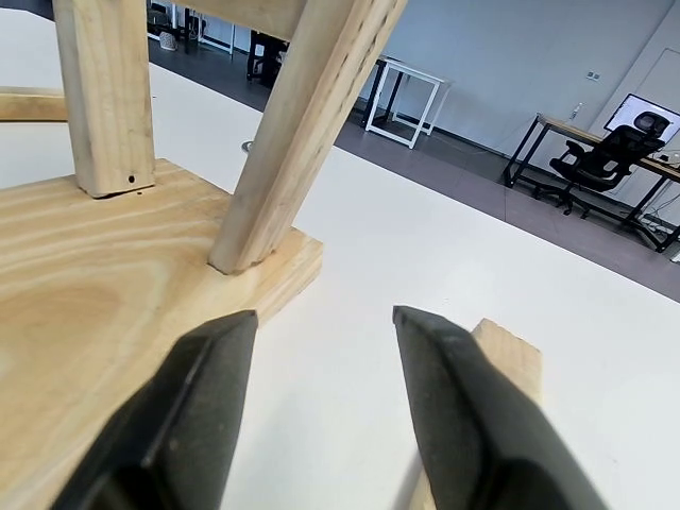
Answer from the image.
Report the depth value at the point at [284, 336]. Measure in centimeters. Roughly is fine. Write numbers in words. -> Seventeen centimetres.
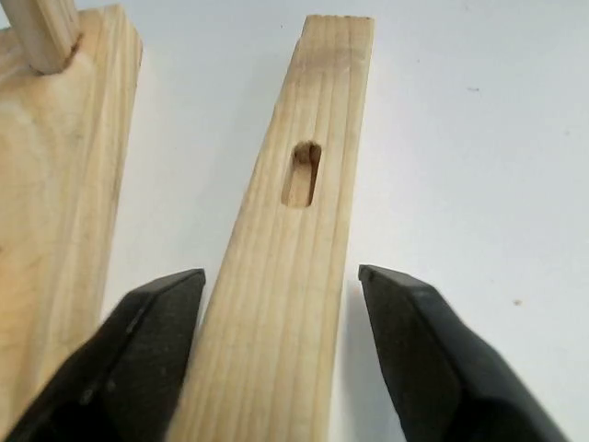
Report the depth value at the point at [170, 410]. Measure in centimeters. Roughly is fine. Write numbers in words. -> Seven centimetres.
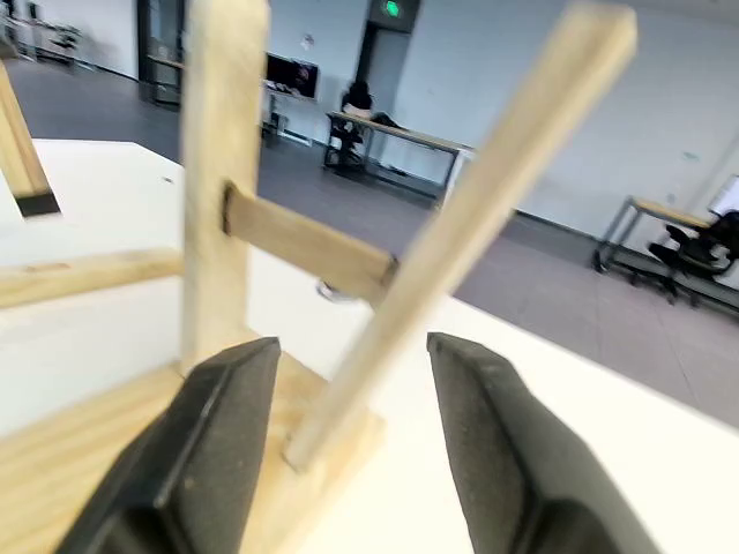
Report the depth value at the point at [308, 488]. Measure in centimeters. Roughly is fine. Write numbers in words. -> Nineteen centimetres.
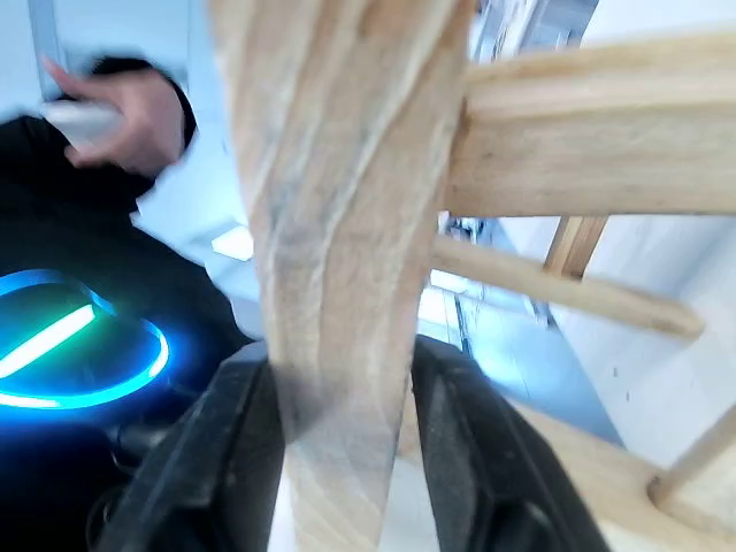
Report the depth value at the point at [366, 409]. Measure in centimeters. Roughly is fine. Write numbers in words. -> Eight centimetres.
